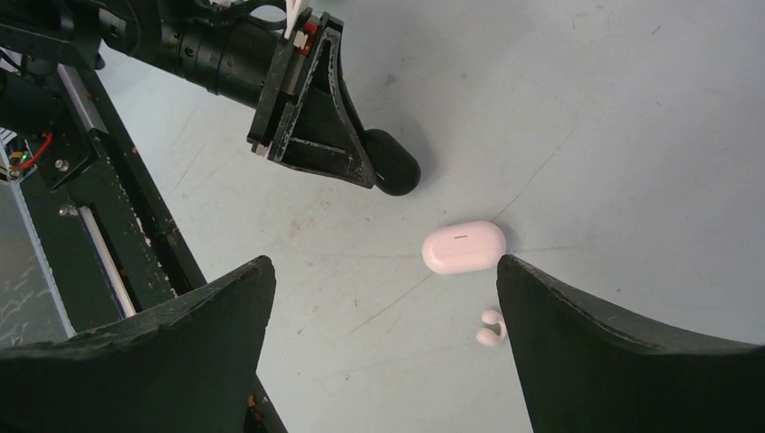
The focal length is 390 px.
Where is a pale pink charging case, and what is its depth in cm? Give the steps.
Position in the image: (465, 247)
Edges: (422, 255), (505, 241)
Span in pixels = √((505 - 422)² + (255 - 241)²) = 84 px
True span ≈ 6.6 cm
Depth = focal length × true span / span in pixels = 390 × 6.6 / 84 = 30.6 cm
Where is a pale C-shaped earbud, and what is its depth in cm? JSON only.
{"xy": [487, 337], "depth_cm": 30.2}
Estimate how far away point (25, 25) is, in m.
0.221
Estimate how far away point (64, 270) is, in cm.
42.3
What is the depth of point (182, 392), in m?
0.083
